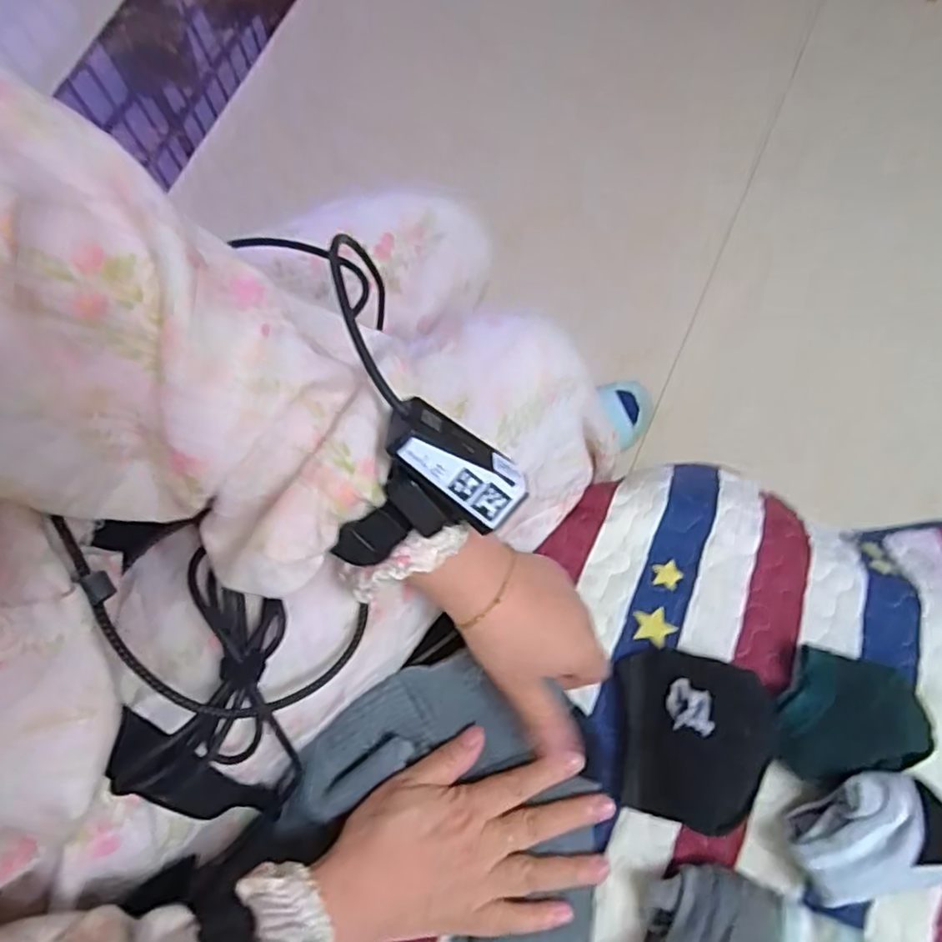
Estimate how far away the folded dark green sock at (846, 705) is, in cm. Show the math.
Edges: (777, 722), (931, 723)
Real size ≈ 9.0 cm
Size in the image = √((931 - 777)² + (723 - 722)²) = 154 px
Focal length ≈ 660 px
Depth = focal length · real size / size in the image = 660 · 9.0 / 154 = 38.6 cm
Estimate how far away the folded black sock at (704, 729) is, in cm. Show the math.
Edges: (696, 656), (696, 832)
Real size ≈ 10.4 cm
Size in the image = 832 - 656 = 176 px
Depth = focal length · real size / size in the image = 660 · 10.4 / 176 = 39.0 cm
